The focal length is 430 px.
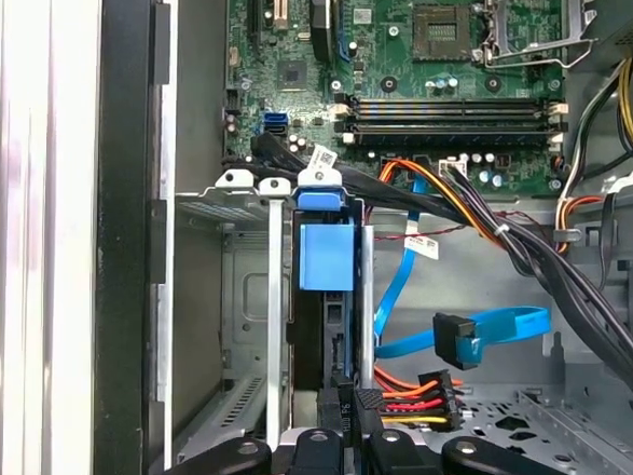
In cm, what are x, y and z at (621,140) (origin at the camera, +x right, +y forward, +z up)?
(20.3, 28.1, 6.4)

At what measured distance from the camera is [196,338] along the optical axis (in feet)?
0.836

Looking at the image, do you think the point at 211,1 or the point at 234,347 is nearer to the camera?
the point at 211,1

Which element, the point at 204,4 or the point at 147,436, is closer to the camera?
the point at 147,436

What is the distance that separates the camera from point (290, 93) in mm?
315

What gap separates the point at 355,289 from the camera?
0.594 ft

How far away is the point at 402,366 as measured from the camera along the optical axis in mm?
320

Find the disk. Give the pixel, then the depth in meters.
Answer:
[333, 343], 0.173 meters

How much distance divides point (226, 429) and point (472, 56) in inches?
11.50

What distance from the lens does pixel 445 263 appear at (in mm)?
323

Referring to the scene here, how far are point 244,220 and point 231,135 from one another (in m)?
0.063

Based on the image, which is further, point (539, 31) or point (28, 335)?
point (28, 335)

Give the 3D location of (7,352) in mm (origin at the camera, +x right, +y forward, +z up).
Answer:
(-248, 340, -92)

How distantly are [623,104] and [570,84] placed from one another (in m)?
0.045

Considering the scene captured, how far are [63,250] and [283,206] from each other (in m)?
0.252

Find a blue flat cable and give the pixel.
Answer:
(494,326)

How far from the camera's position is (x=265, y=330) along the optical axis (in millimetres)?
327

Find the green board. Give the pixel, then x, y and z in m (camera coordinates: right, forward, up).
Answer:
(430, 77), at (0.083, 0.310, 0.116)

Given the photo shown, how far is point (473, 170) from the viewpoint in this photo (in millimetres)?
305

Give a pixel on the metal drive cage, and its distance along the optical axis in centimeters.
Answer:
(271, 304), 17.3 centimeters

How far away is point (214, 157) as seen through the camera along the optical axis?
0.284 m
